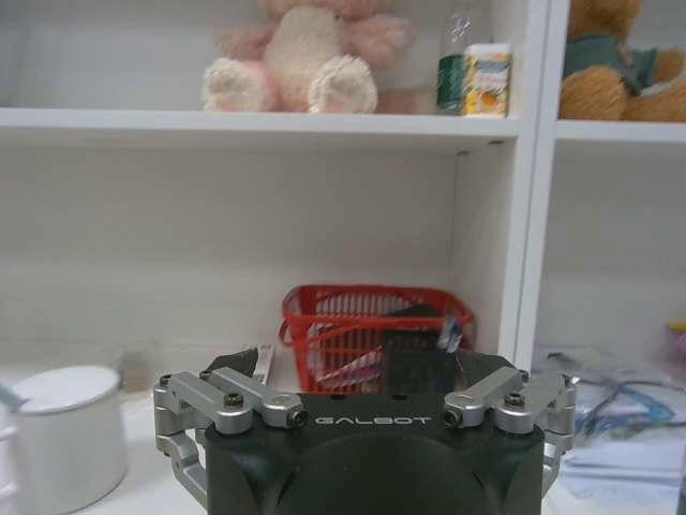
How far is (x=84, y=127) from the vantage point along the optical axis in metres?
0.428

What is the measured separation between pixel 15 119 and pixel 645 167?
2.753 feet

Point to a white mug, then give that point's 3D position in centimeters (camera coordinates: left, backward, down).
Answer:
(64, 430), at (22.0, -33.3, 13.6)

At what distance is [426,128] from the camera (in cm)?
41.8

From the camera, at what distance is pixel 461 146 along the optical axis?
515 millimetres

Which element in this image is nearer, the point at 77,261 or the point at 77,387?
the point at 77,387

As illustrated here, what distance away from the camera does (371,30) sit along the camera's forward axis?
50.6cm

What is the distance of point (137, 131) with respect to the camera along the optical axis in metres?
0.451

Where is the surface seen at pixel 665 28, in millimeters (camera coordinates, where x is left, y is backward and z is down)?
(-480, -614, -344)

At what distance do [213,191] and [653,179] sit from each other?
690 millimetres

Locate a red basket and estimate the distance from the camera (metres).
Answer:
[370,334], 0.514 metres

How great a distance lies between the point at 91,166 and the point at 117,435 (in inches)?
18.50

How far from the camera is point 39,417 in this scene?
0.325 m

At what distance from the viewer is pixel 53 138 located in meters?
0.529

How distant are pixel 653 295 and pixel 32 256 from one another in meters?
1.029

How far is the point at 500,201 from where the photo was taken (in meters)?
0.464

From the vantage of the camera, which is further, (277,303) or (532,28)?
(277,303)

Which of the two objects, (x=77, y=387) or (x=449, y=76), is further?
(x=449, y=76)

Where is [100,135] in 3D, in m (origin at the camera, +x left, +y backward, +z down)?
(0.281, -0.489, -0.148)
